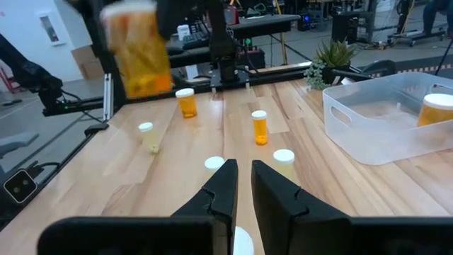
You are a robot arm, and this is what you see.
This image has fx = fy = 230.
Measured along the approach axis, the fingertips are short of the bottle at 145,127 by 30.8 cm.
Measured along the approach axis, the fingertips are short of the white cap at 284,155 by 16.6 cm.
The lateral shift required before the jaws line up with the bottle at 145,127 is 16.4 cm left.
